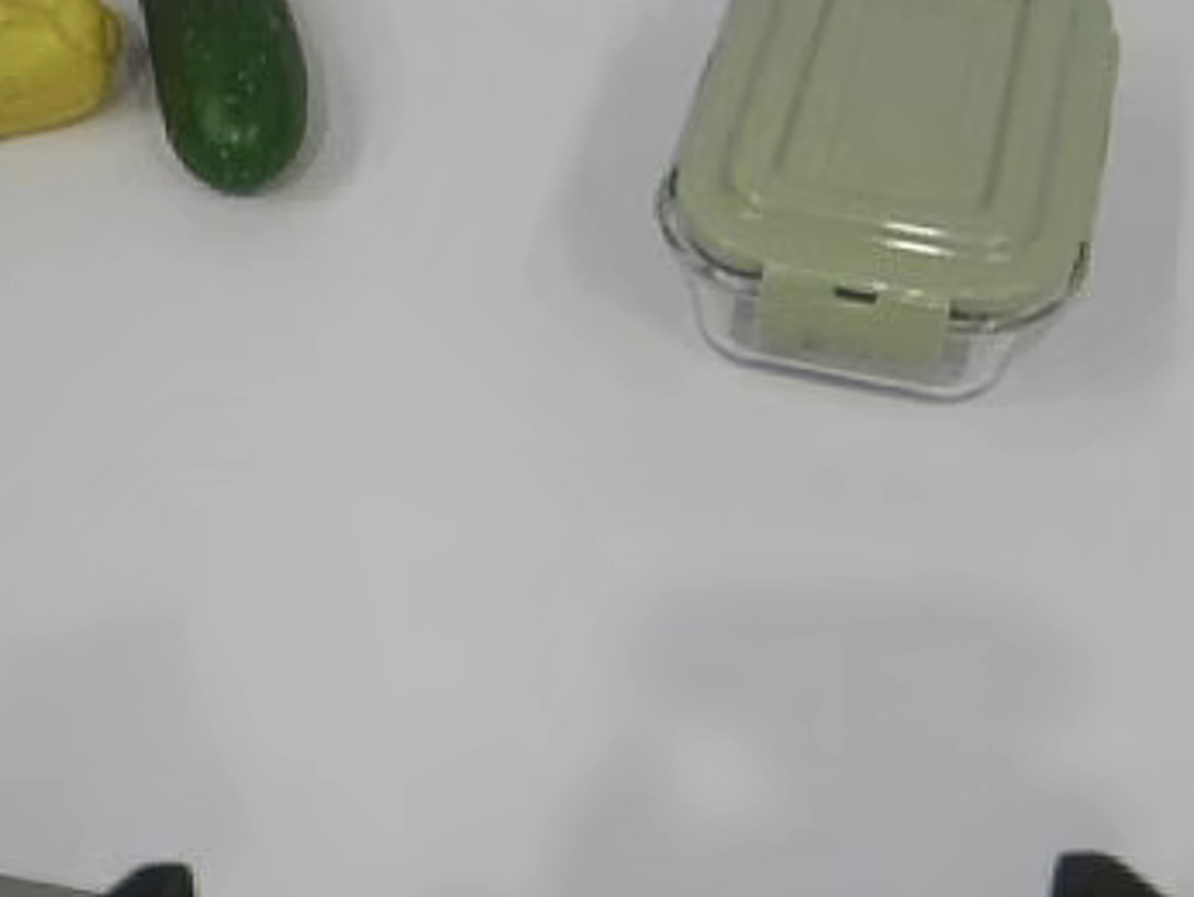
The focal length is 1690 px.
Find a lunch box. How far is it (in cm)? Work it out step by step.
Position in the image: (898, 146)
Opposite edges: (682, 128), (1101, 198)
Apparent span = √((1101 - 682)² + (198 - 128)²) = 425 px
True span ≈ 10.6 cm
Distance from the camera = focal length × true span / apparent span = 1690 × 10.6 / 425 = 42.2 cm
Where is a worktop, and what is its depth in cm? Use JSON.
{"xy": [557, 546], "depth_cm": 42.3}
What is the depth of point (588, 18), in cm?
54.6
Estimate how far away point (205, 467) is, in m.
0.436
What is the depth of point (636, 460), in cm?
44.0
